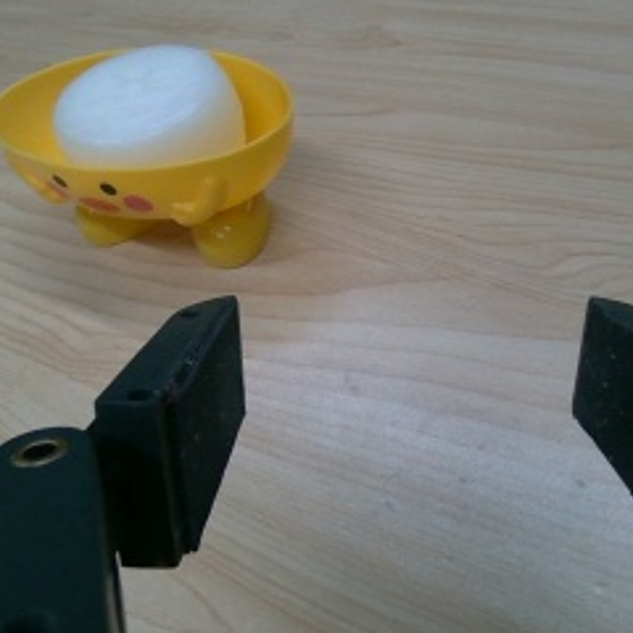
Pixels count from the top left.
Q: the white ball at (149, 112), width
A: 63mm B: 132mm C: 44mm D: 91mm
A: A
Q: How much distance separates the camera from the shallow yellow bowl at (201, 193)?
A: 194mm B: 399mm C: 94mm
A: A
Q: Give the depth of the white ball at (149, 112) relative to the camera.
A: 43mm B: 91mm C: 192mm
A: C
